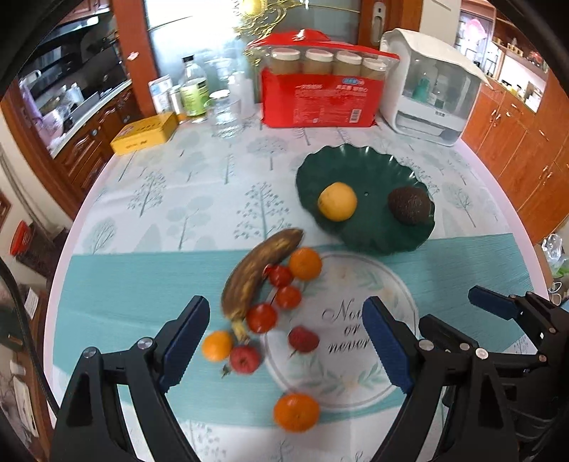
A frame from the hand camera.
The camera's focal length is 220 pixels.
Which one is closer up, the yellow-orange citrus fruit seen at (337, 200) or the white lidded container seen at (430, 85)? the yellow-orange citrus fruit
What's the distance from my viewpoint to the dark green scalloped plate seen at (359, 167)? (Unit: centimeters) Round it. 38 cm
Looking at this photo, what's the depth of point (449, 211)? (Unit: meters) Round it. 0.34 m
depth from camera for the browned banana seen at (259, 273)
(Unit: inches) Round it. 10 in
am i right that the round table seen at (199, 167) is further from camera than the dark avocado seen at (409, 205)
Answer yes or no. yes
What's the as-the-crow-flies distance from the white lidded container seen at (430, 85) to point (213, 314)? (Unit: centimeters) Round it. 71 cm
